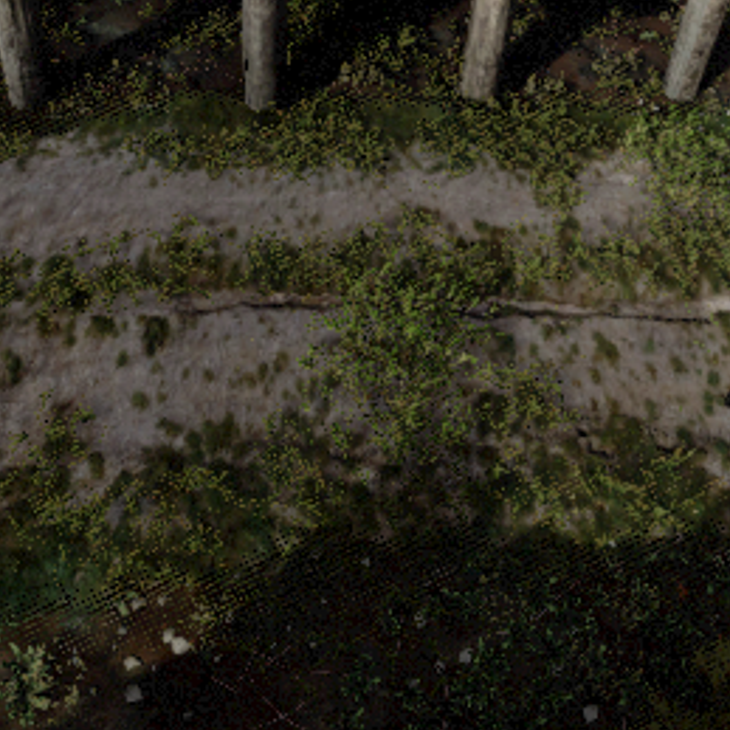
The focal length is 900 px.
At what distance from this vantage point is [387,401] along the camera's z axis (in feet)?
23.9

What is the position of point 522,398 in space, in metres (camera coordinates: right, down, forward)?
(1.30, 0.23, 7.41)

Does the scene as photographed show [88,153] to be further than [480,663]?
Yes

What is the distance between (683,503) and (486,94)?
15.7 ft

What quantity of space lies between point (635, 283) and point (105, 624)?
511 centimetres

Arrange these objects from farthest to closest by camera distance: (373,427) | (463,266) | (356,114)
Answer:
(356,114) → (463,266) → (373,427)

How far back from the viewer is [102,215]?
8.21 meters

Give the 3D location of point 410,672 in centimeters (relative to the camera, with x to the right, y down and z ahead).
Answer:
(33, 201, 651)

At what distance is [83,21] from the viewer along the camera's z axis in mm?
9911

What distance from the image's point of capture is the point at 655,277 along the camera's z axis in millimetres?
8151

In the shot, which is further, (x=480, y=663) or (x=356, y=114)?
(x=356, y=114)

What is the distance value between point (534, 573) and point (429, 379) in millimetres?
1680

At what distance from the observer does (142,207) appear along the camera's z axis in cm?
828

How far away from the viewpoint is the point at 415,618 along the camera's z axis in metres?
6.66

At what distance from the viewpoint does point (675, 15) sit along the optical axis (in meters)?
10.5

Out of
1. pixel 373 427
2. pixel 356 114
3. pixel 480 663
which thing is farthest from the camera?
pixel 356 114

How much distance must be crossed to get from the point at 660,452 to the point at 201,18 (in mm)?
6746

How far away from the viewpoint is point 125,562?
22.1 ft

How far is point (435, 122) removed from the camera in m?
9.16

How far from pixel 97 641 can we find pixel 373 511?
6.70ft

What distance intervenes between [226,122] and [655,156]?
14.5 ft

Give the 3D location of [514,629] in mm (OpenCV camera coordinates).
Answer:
(1068, 1796, 6649)

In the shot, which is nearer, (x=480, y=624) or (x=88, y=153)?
(x=480, y=624)
